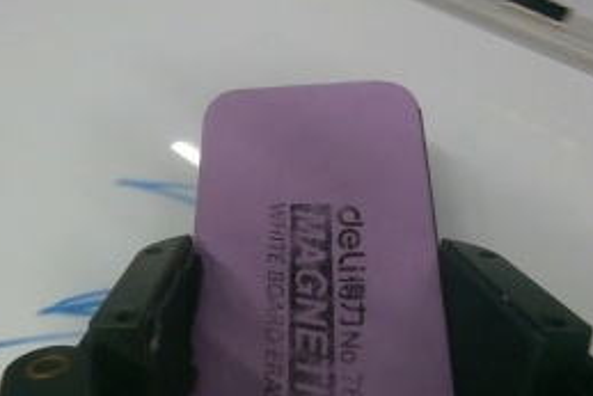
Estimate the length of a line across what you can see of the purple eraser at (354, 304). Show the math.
True size ≈ 4.1 cm
Edge pixels: (200, 304), (440, 304)
Size in pixels = 440 - 200 = 240 px
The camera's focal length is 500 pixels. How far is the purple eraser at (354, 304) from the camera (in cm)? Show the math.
Distance from the camera = focal length × true size / size in pixels = 500 × 4.1 / 240 = 8.5 cm
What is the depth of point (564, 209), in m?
0.13
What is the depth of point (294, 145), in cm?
9.6
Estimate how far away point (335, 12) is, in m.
0.16
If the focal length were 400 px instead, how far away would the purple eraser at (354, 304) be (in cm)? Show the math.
Distance from the camera = focal length × true size / size in pixels = 400 × 4.1 / 240 = 6.8 cm
